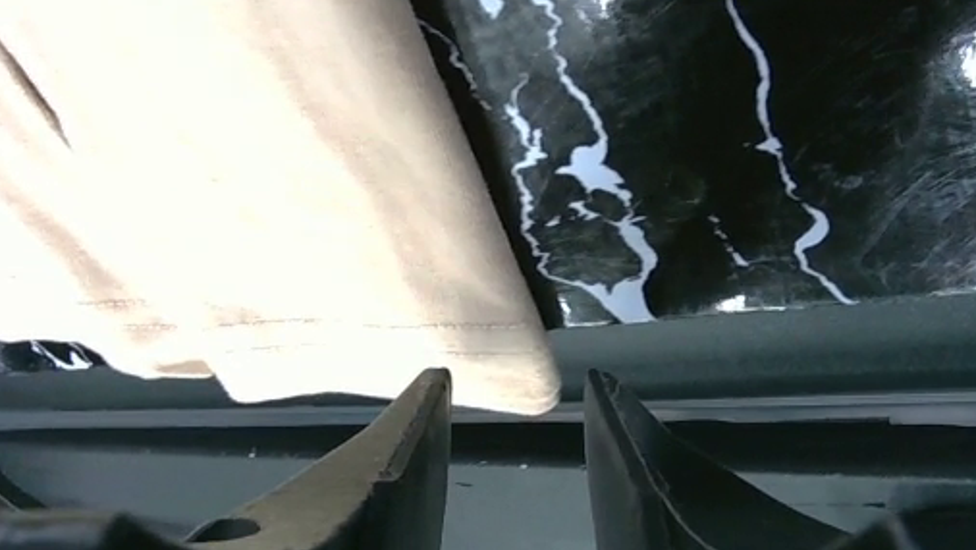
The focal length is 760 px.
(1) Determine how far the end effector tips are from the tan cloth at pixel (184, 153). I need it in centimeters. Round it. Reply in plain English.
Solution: 9 centimetres from the fingertips.
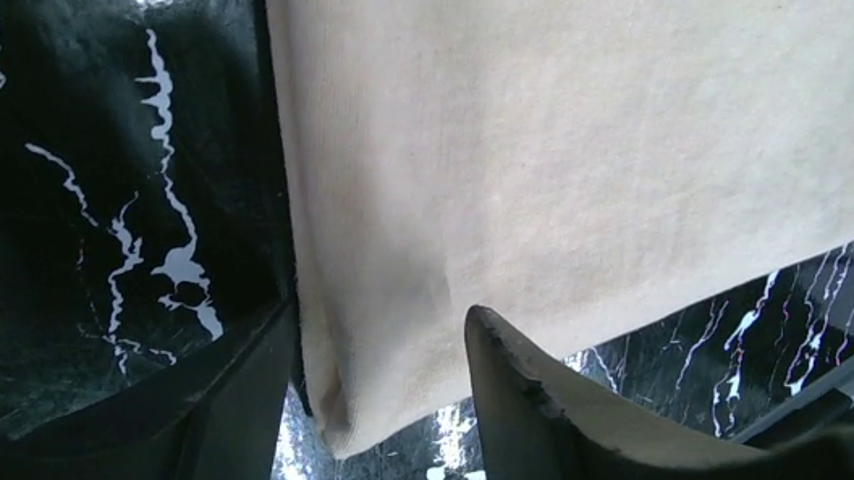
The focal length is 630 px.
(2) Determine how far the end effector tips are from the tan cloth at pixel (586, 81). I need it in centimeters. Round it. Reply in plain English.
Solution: 8 centimetres from the fingertips.
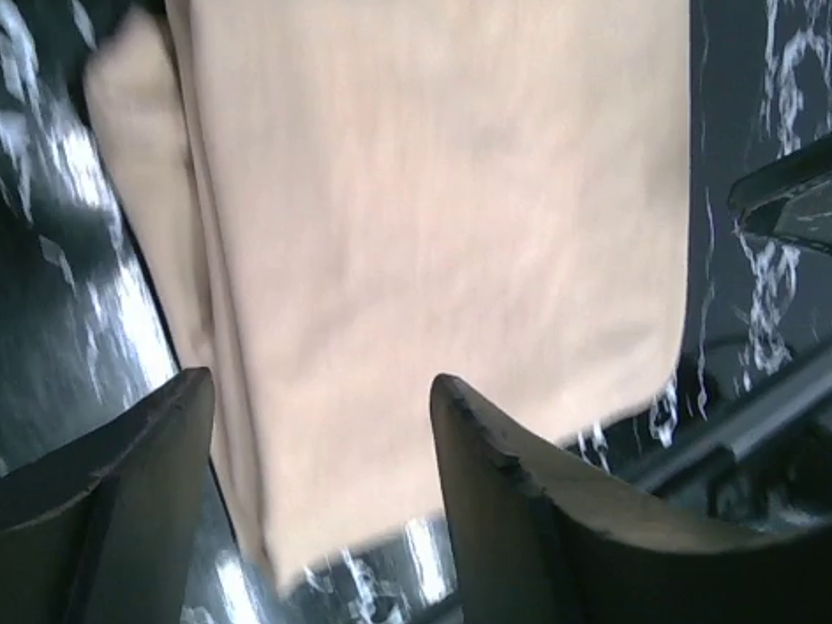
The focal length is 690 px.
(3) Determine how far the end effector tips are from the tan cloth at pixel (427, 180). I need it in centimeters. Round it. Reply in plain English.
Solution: 13 centimetres from the fingertips.
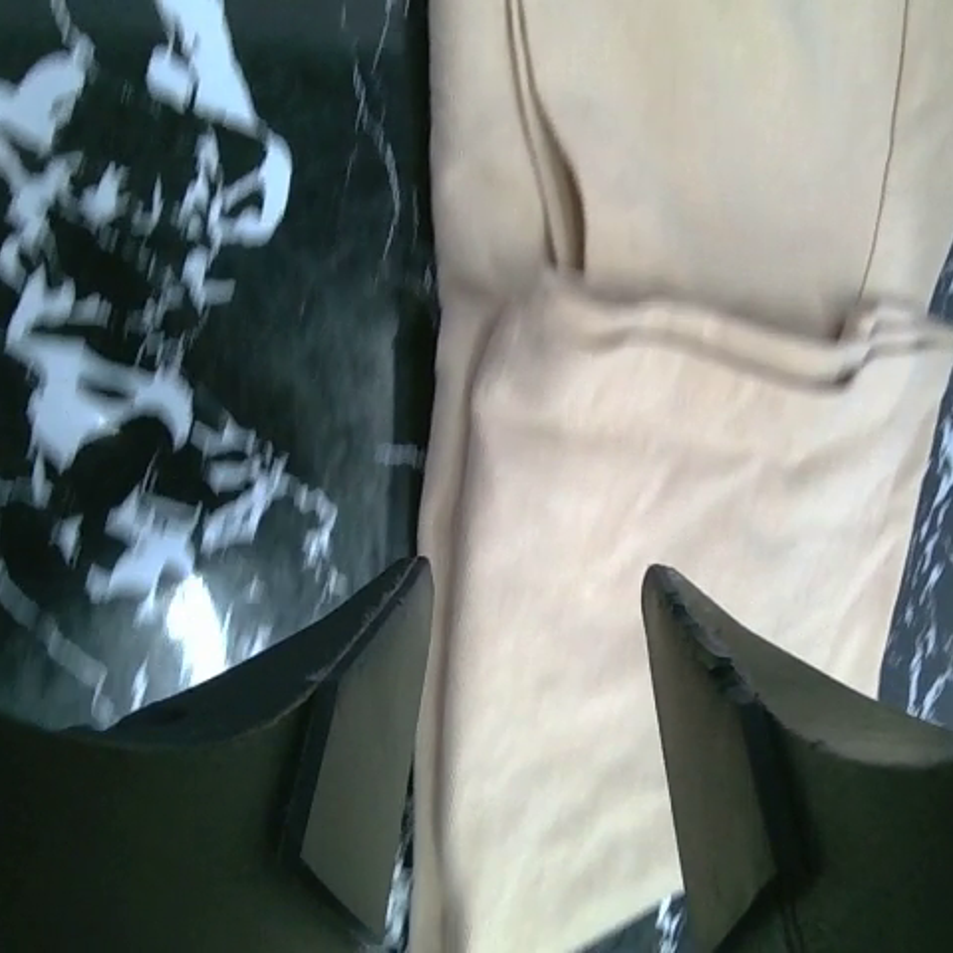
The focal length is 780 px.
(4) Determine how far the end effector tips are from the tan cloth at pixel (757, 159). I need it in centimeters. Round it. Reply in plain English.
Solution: 16 centimetres from the fingertips.
